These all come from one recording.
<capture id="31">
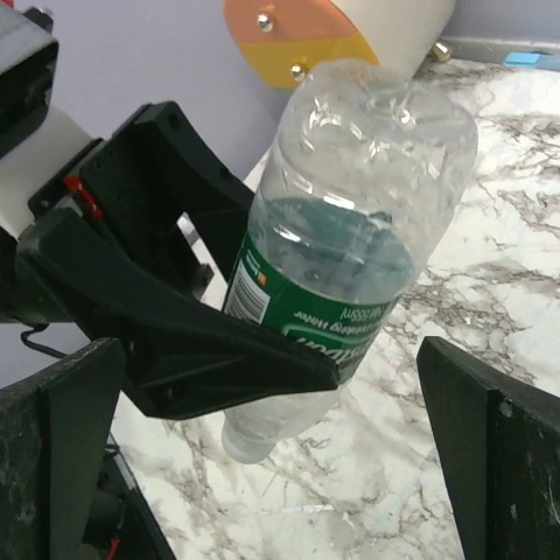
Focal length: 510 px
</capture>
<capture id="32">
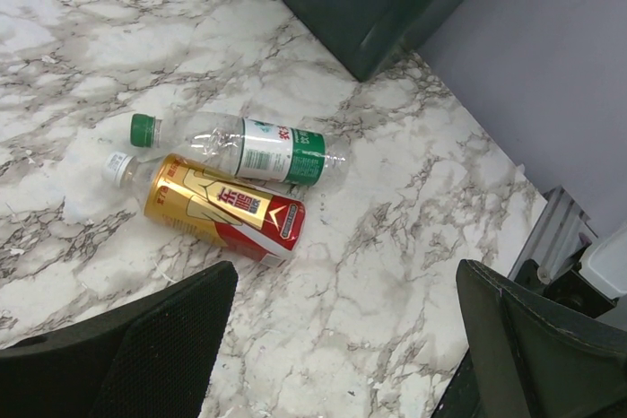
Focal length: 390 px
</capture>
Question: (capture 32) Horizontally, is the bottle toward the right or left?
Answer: left

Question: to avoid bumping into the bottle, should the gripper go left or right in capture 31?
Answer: left

